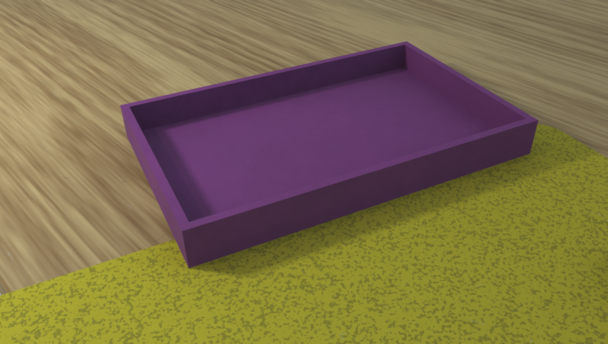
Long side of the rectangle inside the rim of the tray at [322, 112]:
215 mm
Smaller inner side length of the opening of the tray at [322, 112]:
131 mm
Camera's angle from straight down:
55 deg
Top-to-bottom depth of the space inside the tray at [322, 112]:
20 mm
